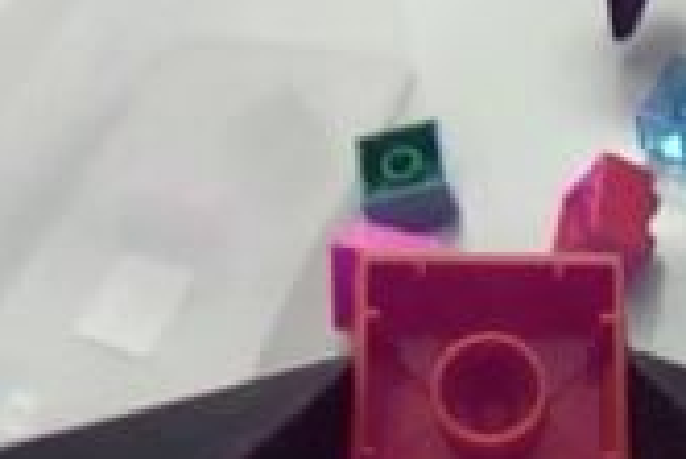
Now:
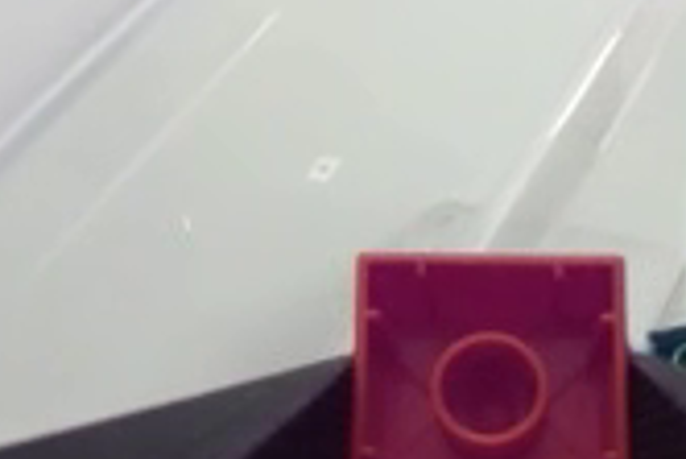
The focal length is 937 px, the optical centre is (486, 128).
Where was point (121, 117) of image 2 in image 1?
out of view
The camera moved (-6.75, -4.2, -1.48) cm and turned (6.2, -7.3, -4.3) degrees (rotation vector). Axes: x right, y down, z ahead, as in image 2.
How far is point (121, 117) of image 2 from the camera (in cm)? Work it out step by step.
Same point in image 1: out of view, so can't triangulate
Depth by eye ≈ 31.5 cm
